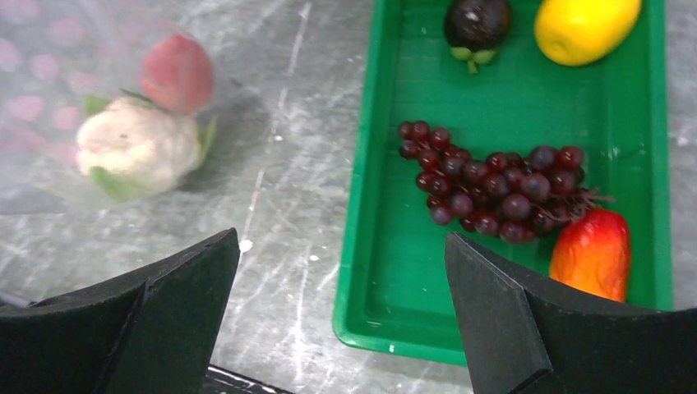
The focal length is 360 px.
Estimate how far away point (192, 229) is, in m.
0.408
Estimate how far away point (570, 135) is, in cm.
34.3
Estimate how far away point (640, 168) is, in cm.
28.6
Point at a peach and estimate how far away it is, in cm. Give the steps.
Pixel: (177, 80)
Endpoints: (172, 111), (184, 36)
Size in the image = sqrt((184 - 172)^2 + (111 - 36)^2) = 76 px
Physical size ≈ 7.2 cm
Distance from the camera = focal length * physical size / size in the image = 360 * 7.2 / 76 = 34.1 cm
